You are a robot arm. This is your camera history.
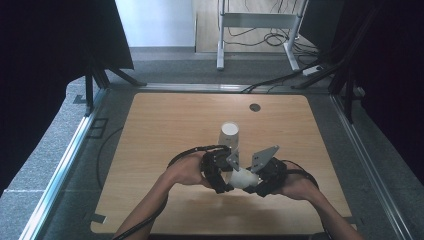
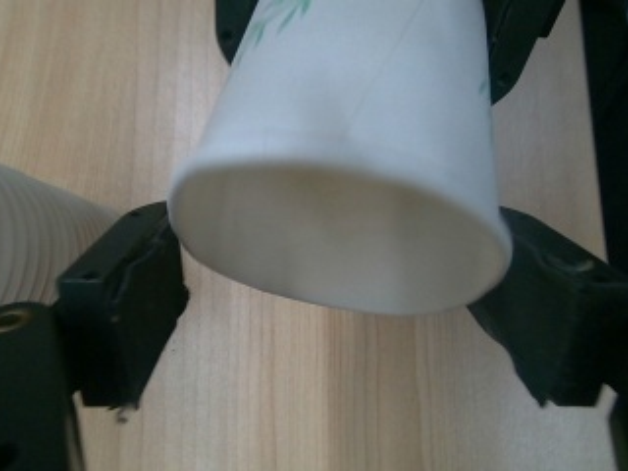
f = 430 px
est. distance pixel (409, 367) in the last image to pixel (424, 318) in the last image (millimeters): 24
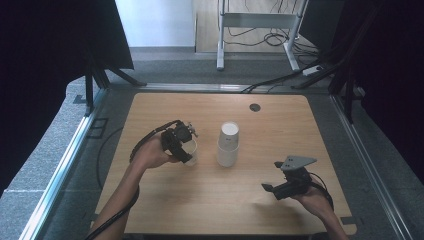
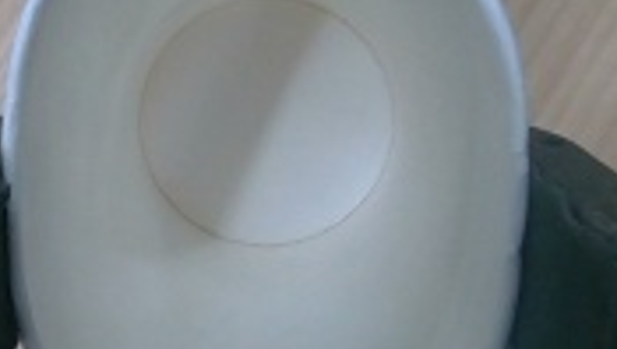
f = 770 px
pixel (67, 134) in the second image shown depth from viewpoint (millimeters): 224
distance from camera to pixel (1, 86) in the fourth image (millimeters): 199
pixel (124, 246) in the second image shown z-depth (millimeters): 76
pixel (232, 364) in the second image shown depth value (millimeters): 200
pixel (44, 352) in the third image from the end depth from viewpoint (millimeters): 56
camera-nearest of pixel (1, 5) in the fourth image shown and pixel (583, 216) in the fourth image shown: pixel (583, 216) in the fourth image shown
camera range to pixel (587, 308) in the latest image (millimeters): 82
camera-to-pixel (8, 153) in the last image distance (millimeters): 87
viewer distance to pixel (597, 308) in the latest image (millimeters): 81
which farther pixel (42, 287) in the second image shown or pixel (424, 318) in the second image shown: pixel (424, 318) in the second image shown
